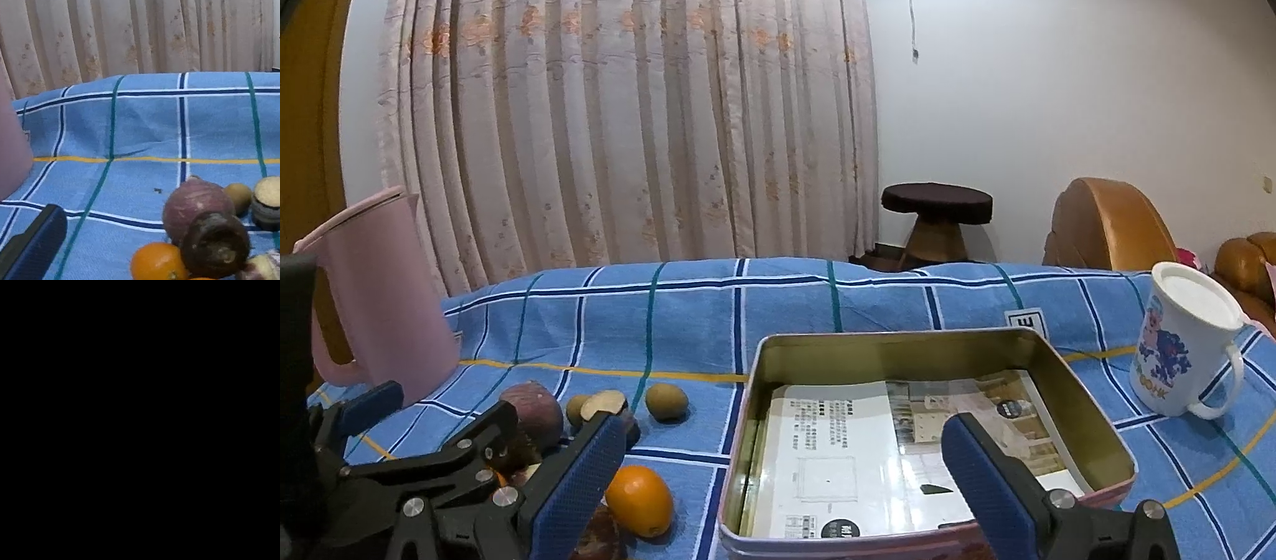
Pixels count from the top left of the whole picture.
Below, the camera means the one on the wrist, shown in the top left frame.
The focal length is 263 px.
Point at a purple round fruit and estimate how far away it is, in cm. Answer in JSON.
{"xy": [196, 209], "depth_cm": 15.4}
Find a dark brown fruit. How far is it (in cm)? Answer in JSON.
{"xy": [215, 246], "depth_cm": 13.0}
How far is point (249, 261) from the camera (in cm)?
13.4
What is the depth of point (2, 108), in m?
0.235
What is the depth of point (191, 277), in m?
0.133
